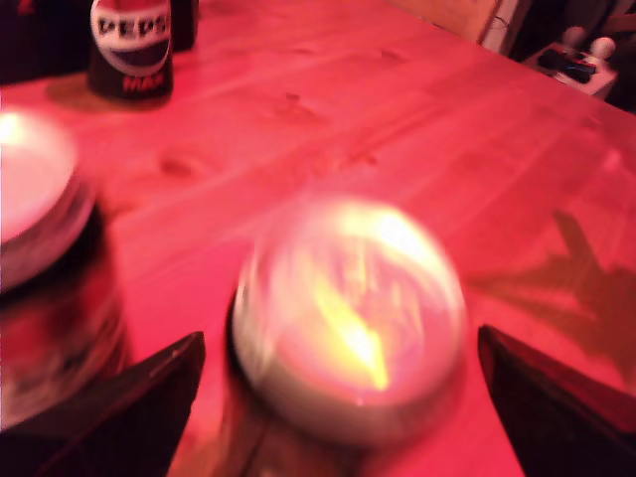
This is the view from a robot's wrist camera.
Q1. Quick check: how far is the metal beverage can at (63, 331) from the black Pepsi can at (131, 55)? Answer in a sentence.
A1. That's roughly 265 millimetres.

